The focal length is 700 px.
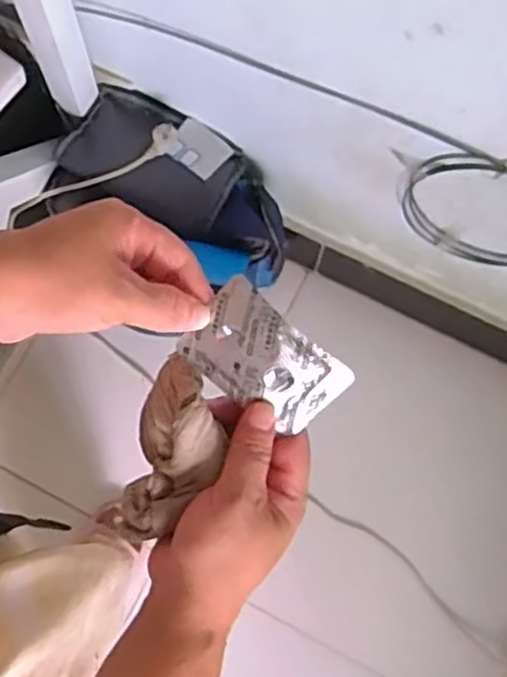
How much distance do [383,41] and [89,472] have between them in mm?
822

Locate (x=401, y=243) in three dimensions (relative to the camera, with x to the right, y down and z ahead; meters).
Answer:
(0.228, -0.146, 1.099)

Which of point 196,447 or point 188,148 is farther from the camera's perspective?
point 188,148

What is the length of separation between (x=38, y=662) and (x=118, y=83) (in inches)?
33.21

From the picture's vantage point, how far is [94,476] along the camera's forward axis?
3.923 ft

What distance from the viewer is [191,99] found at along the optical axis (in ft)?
3.362

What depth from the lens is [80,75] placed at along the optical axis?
102.9 cm

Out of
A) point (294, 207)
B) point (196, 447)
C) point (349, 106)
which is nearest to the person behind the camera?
point (196, 447)

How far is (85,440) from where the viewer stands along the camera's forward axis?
3.981ft

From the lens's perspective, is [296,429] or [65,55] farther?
[65,55]

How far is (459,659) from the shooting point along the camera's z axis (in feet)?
3.736

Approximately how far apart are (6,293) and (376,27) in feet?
1.925

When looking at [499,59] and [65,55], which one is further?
[65,55]

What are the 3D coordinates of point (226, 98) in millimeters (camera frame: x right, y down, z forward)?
(-39, -330, 973)

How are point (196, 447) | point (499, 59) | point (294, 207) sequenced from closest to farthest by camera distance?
1. point (196, 447)
2. point (499, 59)
3. point (294, 207)

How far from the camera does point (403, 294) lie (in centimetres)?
124.2

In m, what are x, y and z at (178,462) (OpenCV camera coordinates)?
(-0.039, 0.064, 0.356)

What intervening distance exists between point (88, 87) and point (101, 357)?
45.8 centimetres

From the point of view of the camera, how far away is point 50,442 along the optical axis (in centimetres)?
120.7

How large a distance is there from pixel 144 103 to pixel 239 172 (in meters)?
0.183

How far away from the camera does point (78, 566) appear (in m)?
0.625

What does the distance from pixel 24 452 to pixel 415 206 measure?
76.5 centimetres

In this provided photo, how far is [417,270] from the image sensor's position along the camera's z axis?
1153 mm
